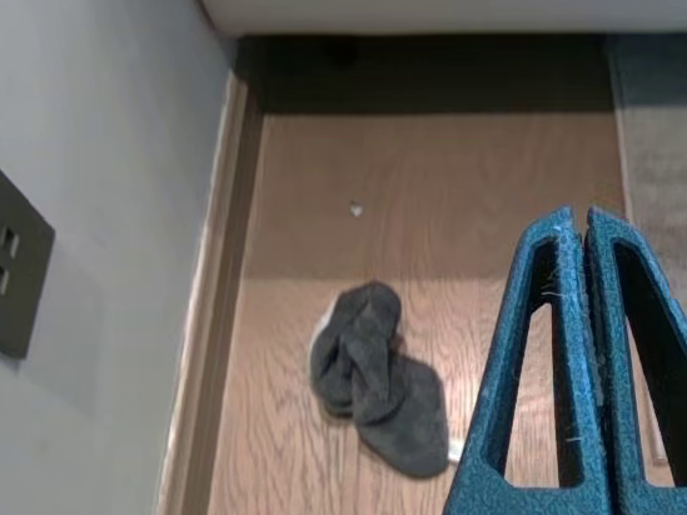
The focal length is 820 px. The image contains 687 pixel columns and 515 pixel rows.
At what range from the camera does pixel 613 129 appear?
878mm

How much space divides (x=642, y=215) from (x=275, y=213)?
38.3cm

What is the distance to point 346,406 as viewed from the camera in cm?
75.5

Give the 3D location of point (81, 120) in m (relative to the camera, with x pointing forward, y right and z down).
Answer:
(0.578, -0.165, -0.088)

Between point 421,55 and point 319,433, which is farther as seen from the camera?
point 421,55

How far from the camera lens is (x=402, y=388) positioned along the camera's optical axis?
2.482 ft

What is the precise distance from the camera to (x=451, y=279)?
2.704ft

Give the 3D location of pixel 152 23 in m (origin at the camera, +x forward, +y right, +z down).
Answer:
(0.691, -0.146, -0.183)

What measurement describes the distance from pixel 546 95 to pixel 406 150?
17.4cm

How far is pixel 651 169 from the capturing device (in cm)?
83.9

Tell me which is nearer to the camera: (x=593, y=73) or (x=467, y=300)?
(x=467, y=300)

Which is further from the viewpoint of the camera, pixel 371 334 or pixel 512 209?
pixel 512 209

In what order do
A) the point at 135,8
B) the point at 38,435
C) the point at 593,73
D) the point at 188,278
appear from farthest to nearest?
the point at 593,73
the point at 188,278
the point at 135,8
the point at 38,435

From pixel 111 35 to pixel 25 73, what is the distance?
12.1 centimetres

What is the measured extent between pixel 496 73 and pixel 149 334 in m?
0.501

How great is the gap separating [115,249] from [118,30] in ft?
0.518

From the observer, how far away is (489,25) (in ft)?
2.528

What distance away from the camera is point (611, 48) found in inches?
36.51

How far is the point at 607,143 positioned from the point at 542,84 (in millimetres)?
110

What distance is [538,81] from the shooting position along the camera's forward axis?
0.930m

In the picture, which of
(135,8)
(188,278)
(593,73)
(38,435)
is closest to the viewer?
(38,435)

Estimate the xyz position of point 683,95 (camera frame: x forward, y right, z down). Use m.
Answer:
(0.878, 0.382, -0.184)

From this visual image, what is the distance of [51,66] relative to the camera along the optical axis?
54.4 centimetres
